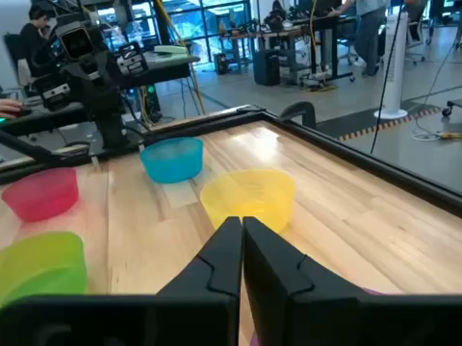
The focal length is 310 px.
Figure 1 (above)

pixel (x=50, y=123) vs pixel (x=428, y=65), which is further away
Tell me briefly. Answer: For pixel (x=50, y=123) versus pixel (x=428, y=65), the deeper object is pixel (x=428, y=65).
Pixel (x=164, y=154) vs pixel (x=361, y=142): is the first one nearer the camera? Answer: yes
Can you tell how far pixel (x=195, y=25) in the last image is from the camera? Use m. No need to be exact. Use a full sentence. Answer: Pixel (x=195, y=25) in the last image is at a depth of 4.7 m.
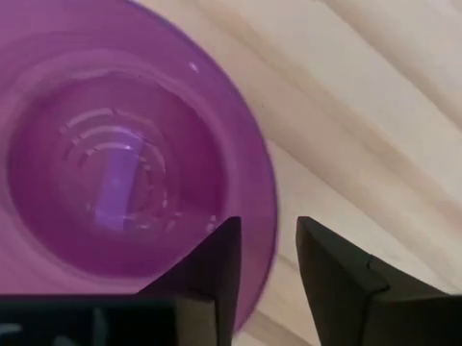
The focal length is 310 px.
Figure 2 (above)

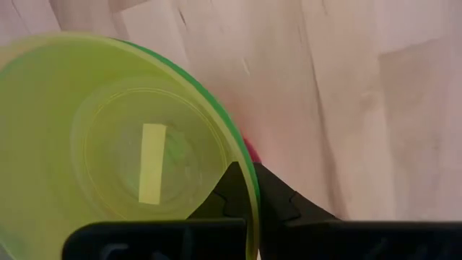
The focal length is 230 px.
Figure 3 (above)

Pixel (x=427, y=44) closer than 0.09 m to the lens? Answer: no
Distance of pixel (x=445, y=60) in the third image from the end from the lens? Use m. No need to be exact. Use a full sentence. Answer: Pixel (x=445, y=60) in the third image from the end appears at a camera distance of 4.3 m.
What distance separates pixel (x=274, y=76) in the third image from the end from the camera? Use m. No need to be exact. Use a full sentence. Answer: The z-distance from the camera to pixel (x=274, y=76) in the third image from the end is 4.7 m.
